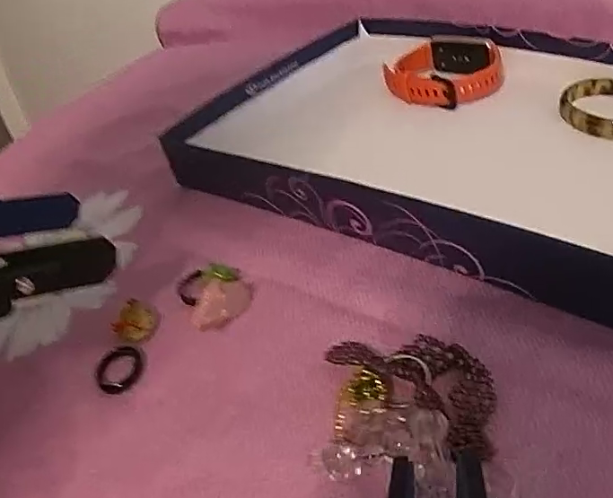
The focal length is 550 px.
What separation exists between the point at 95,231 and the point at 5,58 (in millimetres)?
1265

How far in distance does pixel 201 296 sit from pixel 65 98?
3.563ft

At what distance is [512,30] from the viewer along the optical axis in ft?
1.028

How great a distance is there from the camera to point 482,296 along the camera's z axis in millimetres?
189

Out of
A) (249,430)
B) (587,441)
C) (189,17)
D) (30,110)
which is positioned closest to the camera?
(587,441)

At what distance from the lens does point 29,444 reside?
0.658 feet

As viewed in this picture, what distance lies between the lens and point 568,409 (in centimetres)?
14.4

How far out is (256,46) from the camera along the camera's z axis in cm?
52.6

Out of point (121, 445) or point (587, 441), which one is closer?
point (587, 441)

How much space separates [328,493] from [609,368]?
0.096 m

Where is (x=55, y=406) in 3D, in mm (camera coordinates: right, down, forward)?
(-111, 61, 213)

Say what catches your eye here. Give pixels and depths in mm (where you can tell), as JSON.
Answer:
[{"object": "dark blue box", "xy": [482, 256], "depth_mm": 185}, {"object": "black ring", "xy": [120, 370]}, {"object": "orange watch", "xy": [446, 69]}]

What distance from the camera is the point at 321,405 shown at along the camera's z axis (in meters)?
0.174

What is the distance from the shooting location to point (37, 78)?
3.830 ft

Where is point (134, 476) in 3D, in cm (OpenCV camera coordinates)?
(-6.3, 7.5, 17.4)

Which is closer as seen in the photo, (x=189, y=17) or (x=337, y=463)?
(x=337, y=463)

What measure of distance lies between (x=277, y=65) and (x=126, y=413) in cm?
24.6

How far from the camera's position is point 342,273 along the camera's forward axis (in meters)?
0.220
